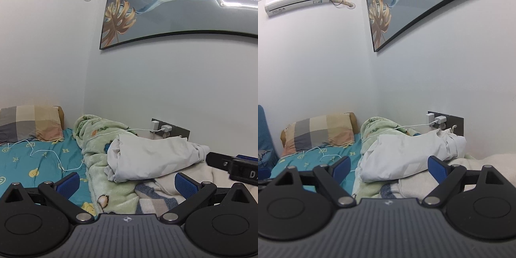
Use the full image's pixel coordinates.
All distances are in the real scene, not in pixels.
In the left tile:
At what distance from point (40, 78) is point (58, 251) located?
5.021ft

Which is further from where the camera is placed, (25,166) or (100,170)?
(25,166)

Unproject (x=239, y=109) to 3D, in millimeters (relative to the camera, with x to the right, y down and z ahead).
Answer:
(476, -93, 503)

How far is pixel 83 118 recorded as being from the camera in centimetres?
108.9

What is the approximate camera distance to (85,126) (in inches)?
37.06

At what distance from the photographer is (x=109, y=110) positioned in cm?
123.0

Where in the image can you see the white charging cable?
[106,134]

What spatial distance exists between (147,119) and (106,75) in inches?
23.21

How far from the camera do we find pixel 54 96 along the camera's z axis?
133.5 cm

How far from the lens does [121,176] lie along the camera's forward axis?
39.3 centimetres

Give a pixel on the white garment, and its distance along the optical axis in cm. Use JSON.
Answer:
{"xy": [152, 157], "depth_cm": 42.1}

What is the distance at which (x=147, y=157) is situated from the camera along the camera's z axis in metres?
0.419

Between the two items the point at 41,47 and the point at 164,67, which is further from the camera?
the point at 41,47

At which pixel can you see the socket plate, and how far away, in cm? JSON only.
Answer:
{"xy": [176, 131], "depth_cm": 75.1}

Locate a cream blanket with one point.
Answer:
[213,175]

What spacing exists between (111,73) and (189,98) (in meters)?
0.703

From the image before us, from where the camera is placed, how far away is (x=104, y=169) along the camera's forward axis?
485 mm

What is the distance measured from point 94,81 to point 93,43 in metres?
0.438

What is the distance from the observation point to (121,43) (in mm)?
988

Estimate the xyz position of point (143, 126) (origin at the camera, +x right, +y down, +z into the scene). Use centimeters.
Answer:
(8.9, -1.9, 94.8)

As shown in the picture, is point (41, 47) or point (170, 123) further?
point (41, 47)

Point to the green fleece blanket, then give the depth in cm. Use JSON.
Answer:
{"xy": [104, 179], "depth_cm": 46.0}
